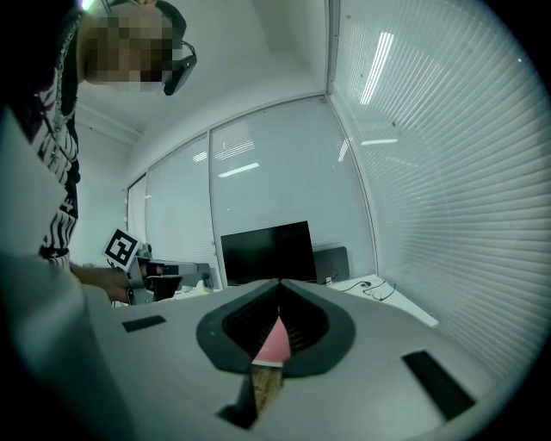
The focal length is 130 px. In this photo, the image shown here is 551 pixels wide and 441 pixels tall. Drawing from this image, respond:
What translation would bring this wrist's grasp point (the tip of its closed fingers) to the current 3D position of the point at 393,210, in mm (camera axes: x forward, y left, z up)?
(446, -609, 88)

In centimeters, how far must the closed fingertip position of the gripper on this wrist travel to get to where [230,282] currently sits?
89.0

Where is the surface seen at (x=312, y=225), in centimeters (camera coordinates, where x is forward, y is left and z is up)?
(90.4, -24.7, -5.7)

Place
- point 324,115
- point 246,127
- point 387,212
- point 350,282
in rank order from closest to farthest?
point 387,212 < point 350,282 < point 324,115 < point 246,127

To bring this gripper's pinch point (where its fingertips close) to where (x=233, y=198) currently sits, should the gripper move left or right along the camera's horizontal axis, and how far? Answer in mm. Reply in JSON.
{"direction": "left", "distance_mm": 366}

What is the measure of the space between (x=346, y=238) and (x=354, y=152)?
0.61 meters

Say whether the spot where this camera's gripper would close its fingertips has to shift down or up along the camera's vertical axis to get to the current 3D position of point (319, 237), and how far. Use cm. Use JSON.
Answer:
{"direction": "down", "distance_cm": 8.9}

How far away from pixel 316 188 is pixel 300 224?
1.116 ft

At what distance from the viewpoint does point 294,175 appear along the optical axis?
37.73 inches

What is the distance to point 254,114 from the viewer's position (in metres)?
1.09

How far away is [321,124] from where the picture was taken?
37.19 inches

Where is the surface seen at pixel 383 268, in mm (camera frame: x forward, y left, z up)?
(723, -730, -355)

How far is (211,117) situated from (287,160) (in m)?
1.15

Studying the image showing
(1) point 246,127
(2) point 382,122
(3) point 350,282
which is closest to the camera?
(2) point 382,122

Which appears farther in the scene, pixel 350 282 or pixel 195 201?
pixel 195 201

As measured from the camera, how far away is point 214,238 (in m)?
1.06

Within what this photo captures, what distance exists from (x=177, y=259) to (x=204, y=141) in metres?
1.30

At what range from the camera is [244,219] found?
3.335 feet

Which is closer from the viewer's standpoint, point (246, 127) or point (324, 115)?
point (324, 115)

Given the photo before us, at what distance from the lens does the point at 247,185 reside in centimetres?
103.5

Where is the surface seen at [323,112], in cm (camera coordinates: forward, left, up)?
(95.0, -40.5, 94.3)

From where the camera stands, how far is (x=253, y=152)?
1050mm

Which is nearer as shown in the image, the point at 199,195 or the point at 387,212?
the point at 387,212

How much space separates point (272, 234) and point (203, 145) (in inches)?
48.93

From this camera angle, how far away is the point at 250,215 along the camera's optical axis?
3.311 ft

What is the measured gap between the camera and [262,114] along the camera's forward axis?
107.6 cm

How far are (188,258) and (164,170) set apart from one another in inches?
46.86
